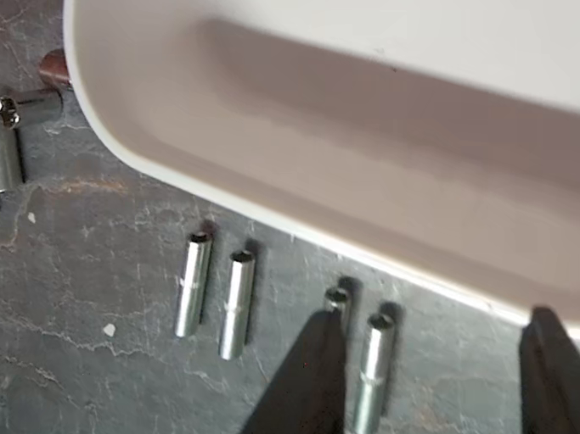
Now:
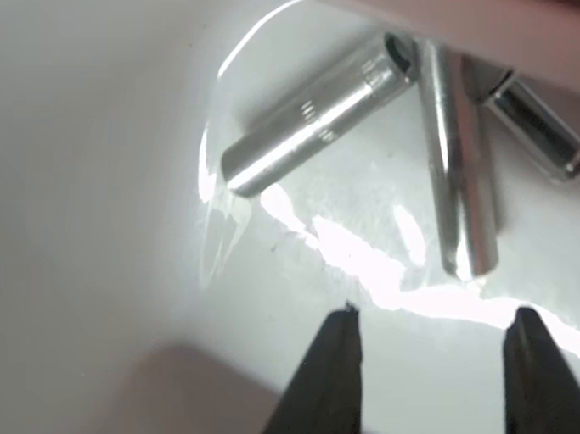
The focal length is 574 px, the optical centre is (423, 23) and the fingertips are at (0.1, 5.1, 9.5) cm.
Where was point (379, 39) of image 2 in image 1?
out of view
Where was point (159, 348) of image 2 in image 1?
[204, 19]
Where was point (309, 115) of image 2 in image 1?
out of view
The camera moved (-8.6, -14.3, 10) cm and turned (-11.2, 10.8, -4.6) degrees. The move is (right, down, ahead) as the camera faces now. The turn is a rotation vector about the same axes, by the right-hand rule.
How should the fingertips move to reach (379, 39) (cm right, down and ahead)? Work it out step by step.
In image 1: out of view, so can't triangulate
Depth ≈ 11.7 cm
Right of the camera = (x - centre x) × depth / focal length = (379 - 423) × 11.7 / 574 = -0.9 cm
Down from the camera = (y - centre y) × depth / focal length = (39 - 23) × 11.7 / 574 = 0.3 cm
Offset = (right, down, depth) - fingertips = (-0.9, 0.3, 11.7) - (0.1, 5.1, 9.5) = (-1.0, -4.8, 2.2) cm
Between the fingers? no
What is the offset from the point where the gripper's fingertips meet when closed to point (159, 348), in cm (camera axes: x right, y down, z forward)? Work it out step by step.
In image 1: (204, 19)
Lens distortion: small
Corrected for the turn = (204, 19) rotated by (11.2, -10.8, 4.6) degrees = (67, -126)
Parallax in y = -126 - 348 = -474 px
Pixels from centre = -126 - 23 = -149 px
Depth = (focal length × move down - pixels from centre × move ahead) / parallax = (574 × (-14.3) - (-149) × 10) / (-474) = (-8208.2 - (-1490)) / (-474) = -6718.2 / (-474) = 14.2 cm
Right of the camera ≈ -6.6 cm
Down from the camera ≈ 7.6 cm
Offset = (right, down, depth) - fingertips = (-6.6, 7.6, 14.2) - (0.1, 5.1, 9.5) = (-6.7, 2.5, 4.7) cm
Between the fingers? no
